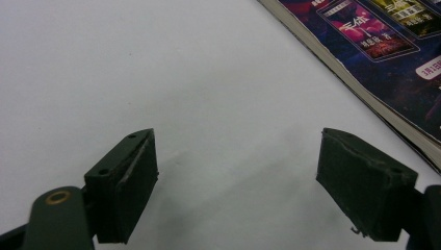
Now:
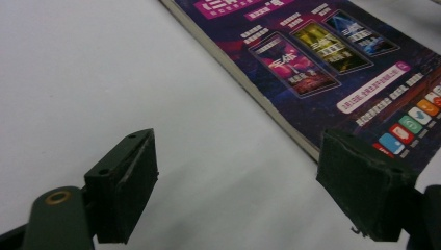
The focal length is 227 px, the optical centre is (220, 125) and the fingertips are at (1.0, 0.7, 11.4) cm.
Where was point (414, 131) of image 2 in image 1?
out of view
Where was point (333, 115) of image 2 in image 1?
[411, 80]
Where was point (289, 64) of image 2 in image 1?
[361, 27]
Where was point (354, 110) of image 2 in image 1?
[435, 77]
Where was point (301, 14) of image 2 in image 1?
out of view
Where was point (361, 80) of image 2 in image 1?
out of view
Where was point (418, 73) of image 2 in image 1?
out of view
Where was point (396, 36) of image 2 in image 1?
out of view
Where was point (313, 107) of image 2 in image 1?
[389, 71]
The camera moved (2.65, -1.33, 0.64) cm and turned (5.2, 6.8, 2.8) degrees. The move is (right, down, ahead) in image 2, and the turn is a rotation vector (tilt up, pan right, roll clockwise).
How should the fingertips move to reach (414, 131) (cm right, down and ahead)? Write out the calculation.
Match in image 1: out of view, so can't triangulate
Depth by eye ≈ 15.1 cm
Right of the camera ≈ 13.1 cm
Down from the camera ≈ 0.4 cm
Offset = (right, down, depth) - fingertips = (13.1, 0.4, 15.1) - (1.0, 0.7, 11.4) = (12.1, -0.3, 3.7) cm
Between the fingers? no
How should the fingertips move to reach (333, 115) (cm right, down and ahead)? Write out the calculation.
Match in image 1: (411, 80)
Lens distortion: small
With the camera's turn undone = (411, 80) rotated by (-5.2, -6.8, -2.8) degrees = (365, 96)
Disparity in x = 365 - 333 = 32 px
Pixels from centre = 365 - 220 = 145 px
Depth = (focal length · move right - pixels from centre · move ahead) / disparity = (227 · 2.65 - 145 · 0.64) / 32 = (601.55 - 92.8) / 32 = 508.75 / 32 = 15.9 cm
Right of the camera = (x - centre x) · depth / focal length = (333 - 220) · 15.9 / 227 = 7.9 cm
Down from the camera = (y - centre y) · depth / focal length = (115 - 125) · 15.9 / 227 = -0.7 cm
Offset = (right, down, depth) - fingertips = (7.9, -0.7, 15.9) - (1.0, 0.7, 11.4) = (6.9, -1.4, 4.5) cm
Between the fingers? no
